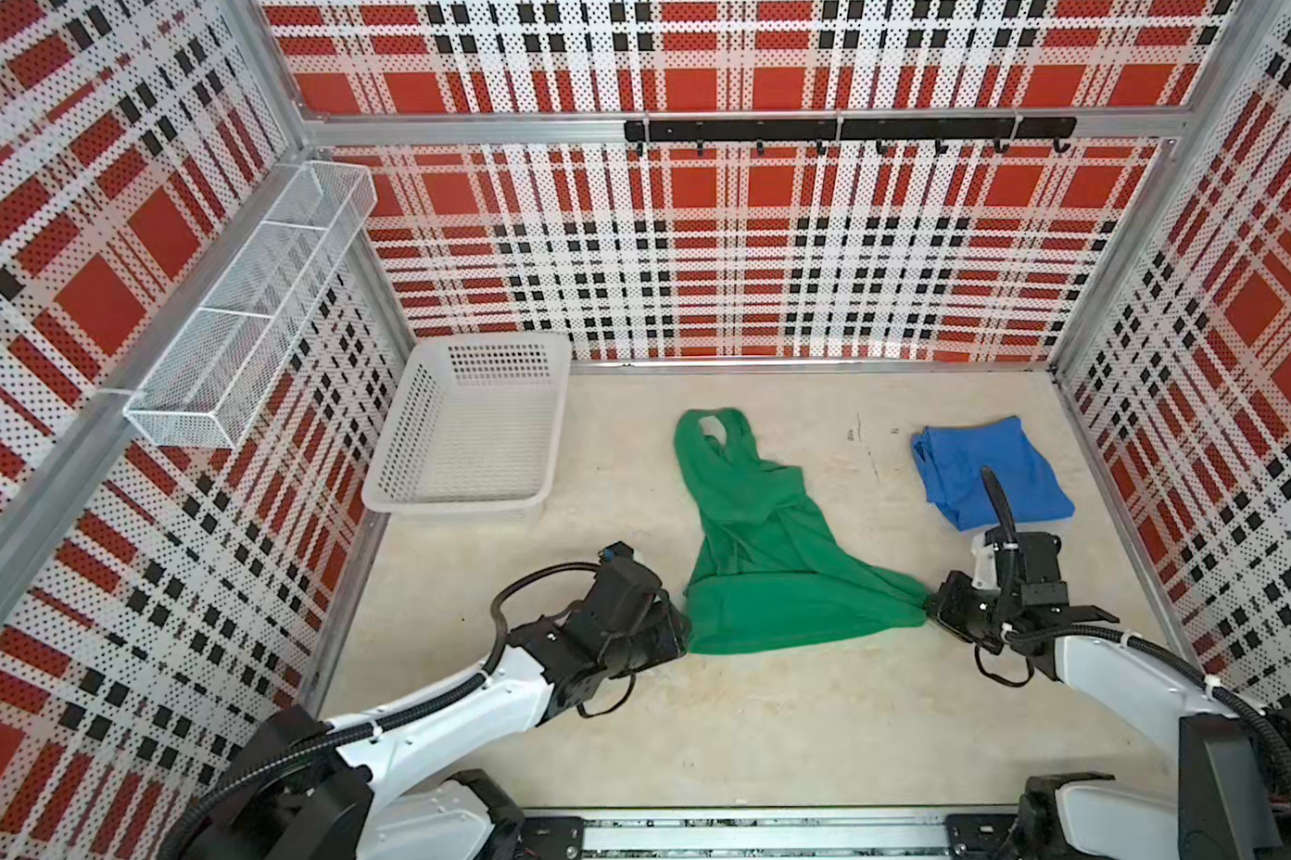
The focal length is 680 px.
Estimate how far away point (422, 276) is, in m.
1.123
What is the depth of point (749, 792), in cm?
79.5
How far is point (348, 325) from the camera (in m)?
1.068
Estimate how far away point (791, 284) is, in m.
1.167
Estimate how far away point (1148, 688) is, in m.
0.523
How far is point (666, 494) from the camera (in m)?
1.072
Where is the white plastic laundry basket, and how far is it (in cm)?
(473, 424), 115.2 cm
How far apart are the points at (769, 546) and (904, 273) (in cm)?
52.6
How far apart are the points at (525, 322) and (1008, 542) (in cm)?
87.7
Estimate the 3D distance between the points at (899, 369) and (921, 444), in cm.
25.6
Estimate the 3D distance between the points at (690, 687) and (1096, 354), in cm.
88.7
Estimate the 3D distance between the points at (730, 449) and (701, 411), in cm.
9.5
